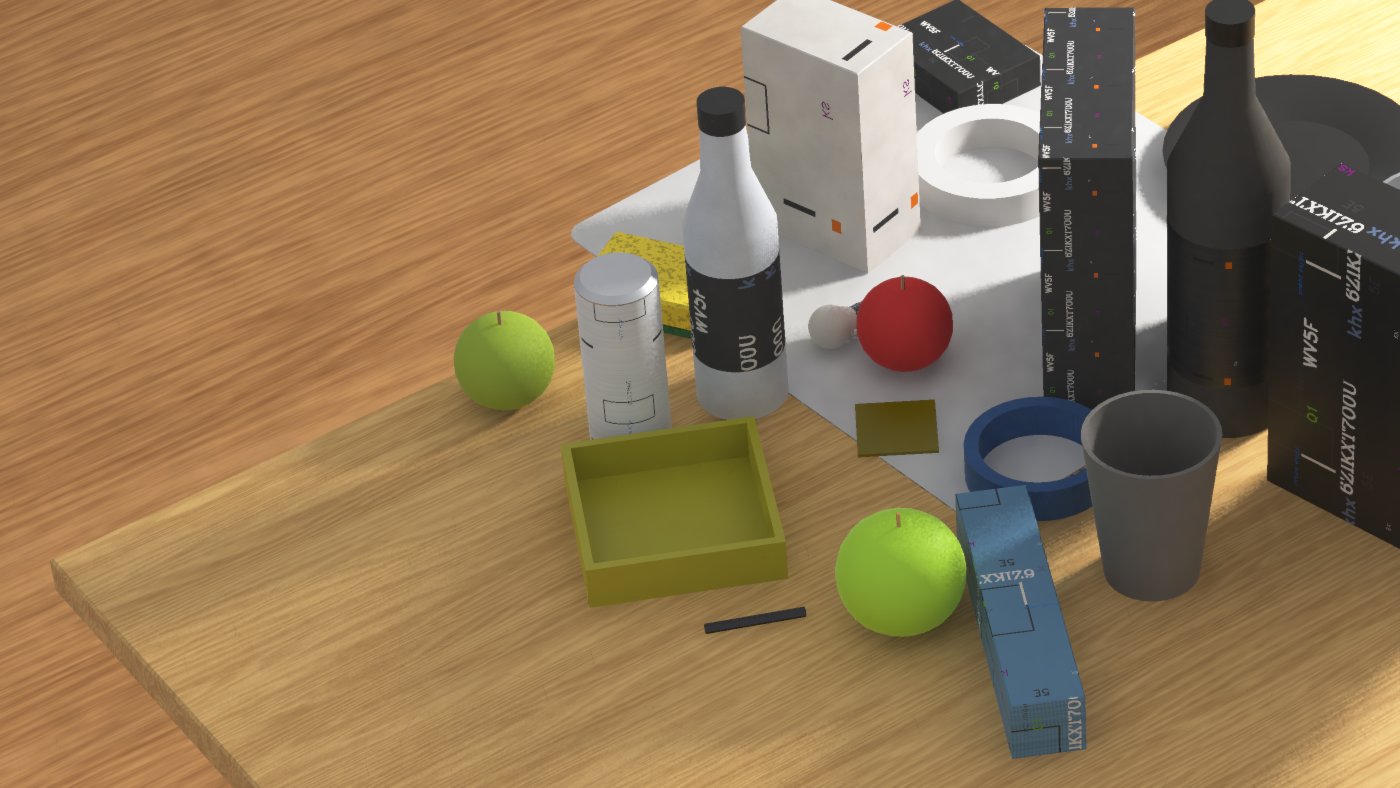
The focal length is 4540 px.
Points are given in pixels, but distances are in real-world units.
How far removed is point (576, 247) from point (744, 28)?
1.648m

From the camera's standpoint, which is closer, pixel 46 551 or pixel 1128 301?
pixel 1128 301

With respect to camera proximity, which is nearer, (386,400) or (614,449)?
(614,449)

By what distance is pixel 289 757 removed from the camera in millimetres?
2708

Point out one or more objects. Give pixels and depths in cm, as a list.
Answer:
- tray (673, 512): 285.7 cm
- bulb (833, 325): 295.9 cm

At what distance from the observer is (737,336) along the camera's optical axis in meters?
2.883

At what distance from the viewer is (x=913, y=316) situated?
2.917 metres

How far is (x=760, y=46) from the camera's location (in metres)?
2.987

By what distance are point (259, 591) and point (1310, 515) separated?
0.656m

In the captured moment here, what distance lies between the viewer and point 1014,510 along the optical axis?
2776mm

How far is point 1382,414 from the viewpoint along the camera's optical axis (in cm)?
273.7

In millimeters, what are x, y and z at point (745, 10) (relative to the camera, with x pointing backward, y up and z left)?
(-4943, 418, -50)

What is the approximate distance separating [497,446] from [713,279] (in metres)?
0.187

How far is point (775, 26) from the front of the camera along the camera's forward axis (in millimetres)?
2987

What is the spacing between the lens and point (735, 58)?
4.872 meters

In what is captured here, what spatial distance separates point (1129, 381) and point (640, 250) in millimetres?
360

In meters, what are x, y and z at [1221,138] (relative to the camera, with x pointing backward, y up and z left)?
(-2.756, 0.155, -0.317)
